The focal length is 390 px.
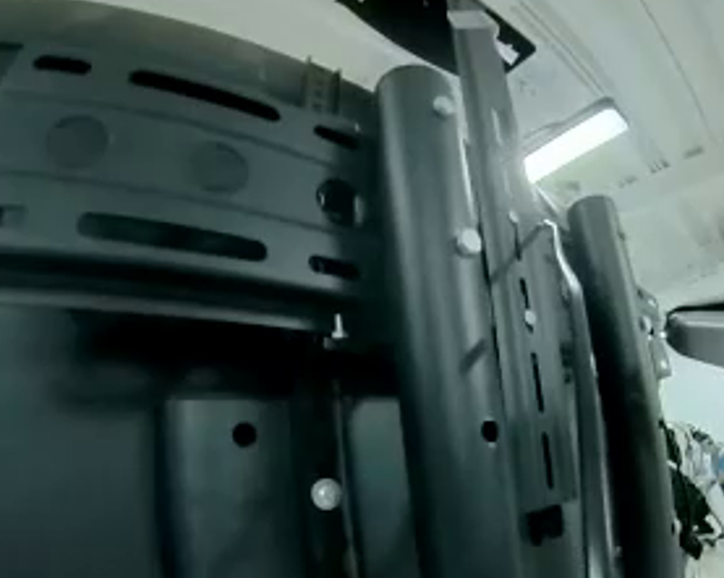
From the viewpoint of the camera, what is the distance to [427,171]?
21.0 cm

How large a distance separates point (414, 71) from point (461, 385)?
0.622 ft

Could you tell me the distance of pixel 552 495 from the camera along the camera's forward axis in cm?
21.4

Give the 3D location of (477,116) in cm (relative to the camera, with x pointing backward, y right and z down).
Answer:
(-34.9, 9.4, -15.8)

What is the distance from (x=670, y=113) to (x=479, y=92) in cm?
218.4

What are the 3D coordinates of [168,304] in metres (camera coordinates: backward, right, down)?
(-0.178, -0.086, 0.004)

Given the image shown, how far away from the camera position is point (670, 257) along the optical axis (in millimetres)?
3037

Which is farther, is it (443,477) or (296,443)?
(296,443)

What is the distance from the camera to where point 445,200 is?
0.661 ft

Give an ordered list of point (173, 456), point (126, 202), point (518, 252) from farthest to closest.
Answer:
point (518, 252)
point (173, 456)
point (126, 202)

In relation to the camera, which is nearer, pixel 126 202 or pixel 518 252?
pixel 126 202

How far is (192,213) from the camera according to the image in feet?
0.61

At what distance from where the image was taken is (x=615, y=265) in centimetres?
30.9

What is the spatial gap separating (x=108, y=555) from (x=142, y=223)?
16.6 centimetres

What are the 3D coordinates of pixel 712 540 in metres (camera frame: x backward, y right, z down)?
(-2.280, 3.379, 2.262)

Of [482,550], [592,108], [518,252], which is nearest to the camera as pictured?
[482,550]

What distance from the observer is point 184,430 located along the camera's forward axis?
201 millimetres

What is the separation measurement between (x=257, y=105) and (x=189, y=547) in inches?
9.41

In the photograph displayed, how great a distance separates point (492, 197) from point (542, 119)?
2024 mm

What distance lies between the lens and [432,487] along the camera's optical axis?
145 mm

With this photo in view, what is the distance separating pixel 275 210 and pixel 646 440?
0.31 m

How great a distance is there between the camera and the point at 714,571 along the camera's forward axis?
1738mm

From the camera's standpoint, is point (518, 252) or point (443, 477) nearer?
point (443, 477)
